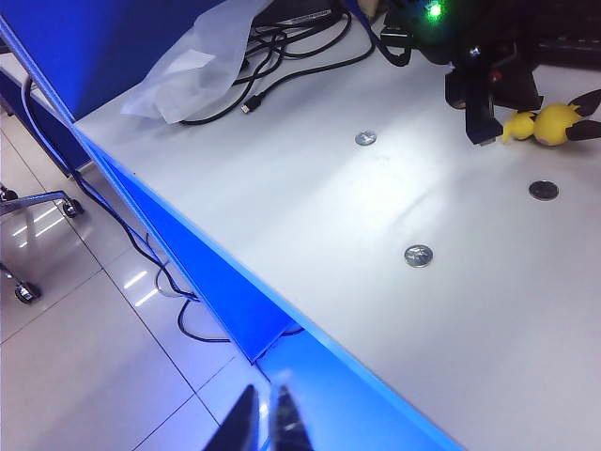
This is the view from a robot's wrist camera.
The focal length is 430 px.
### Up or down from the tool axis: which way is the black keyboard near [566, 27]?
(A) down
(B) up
(B)

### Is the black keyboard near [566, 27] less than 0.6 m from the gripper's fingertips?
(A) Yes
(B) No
(A)

